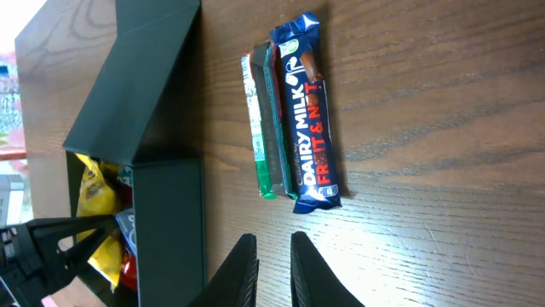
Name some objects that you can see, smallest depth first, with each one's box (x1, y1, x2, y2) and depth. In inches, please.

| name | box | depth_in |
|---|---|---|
| blue snack packet | [270, 12, 341, 213] | 7.9 |
| green snack bar | [263, 42, 298, 200] | 8.7 |
| green snack bar | [250, 43, 285, 195] | 8.8 |
| green snack bar | [241, 54, 276, 200] | 9.2 |
| dark green box | [63, 0, 207, 306] | 11.2 |

